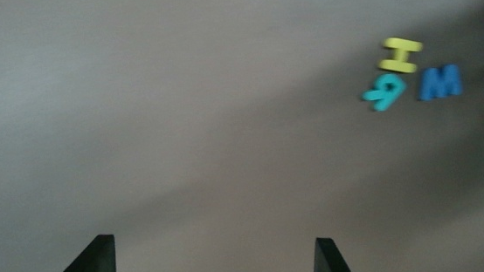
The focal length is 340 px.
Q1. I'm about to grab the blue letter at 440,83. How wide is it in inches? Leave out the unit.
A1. 1.1

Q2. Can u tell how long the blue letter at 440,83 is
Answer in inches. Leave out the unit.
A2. 1.6

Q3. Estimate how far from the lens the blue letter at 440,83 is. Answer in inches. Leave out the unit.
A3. 12.9

